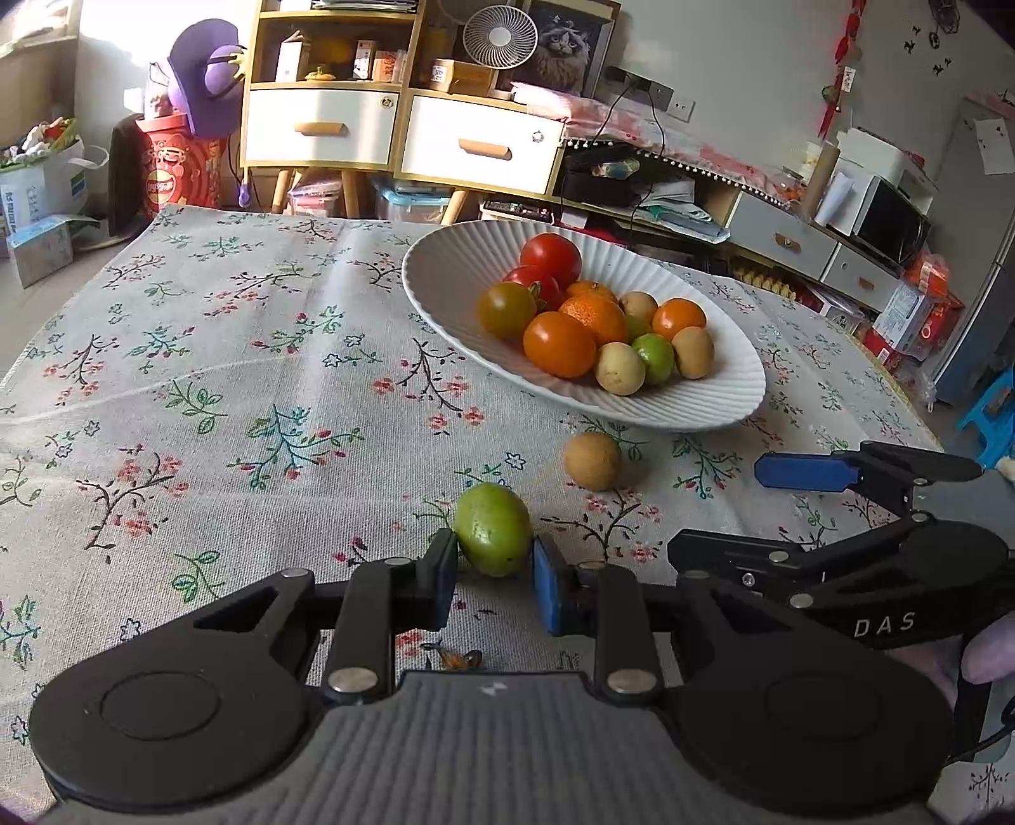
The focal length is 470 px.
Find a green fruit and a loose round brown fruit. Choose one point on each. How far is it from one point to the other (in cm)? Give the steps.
Green fruit: pixel (494, 538), depth ~ 14.3 cm
Loose round brown fruit: pixel (592, 461), depth ~ 19.1 cm
Difference across the image ~ 4.6 cm
Depth difference = 19.1 - 14.3 = 4.8 cm
Distance = sqrt(difference across the image**2 + depth difference**2) = sqrt(4.6**2 + 4.8**2) = 6.6 cm
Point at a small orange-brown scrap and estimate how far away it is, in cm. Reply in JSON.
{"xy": [456, 659], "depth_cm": 13.7}
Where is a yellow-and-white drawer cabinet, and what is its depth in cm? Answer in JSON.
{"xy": [405, 134], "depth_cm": 91.2}
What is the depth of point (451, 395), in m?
0.226
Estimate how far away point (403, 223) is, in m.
0.375
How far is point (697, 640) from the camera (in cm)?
7.3
